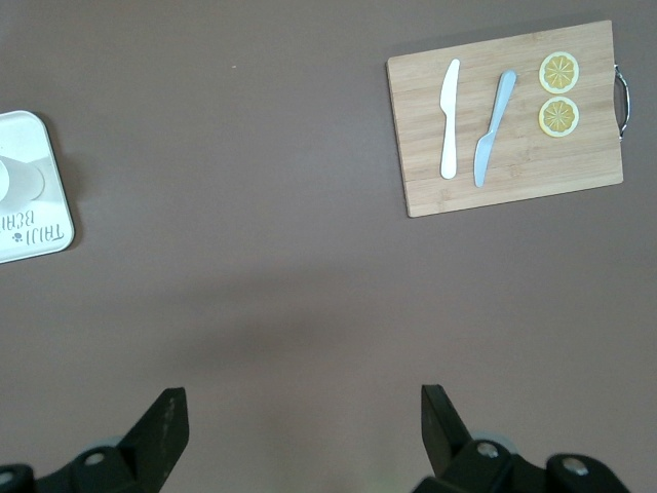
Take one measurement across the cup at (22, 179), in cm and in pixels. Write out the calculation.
Real size ≈ 6.7 cm
Endpoints: (22, 162), (22, 205)
Size in the image = 205 - 162 = 43 px
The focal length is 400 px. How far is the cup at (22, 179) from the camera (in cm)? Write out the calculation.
Depth = focal length × real size / size in the image = 400 × 6.7 / 43 = 62.3 cm
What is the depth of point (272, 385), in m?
0.658
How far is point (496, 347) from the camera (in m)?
0.644
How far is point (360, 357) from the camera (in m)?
0.650
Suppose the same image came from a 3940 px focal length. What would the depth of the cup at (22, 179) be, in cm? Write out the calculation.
Depth = focal length × real size / size in the image = 3940 × 6.7 / 43 = 613.9 cm
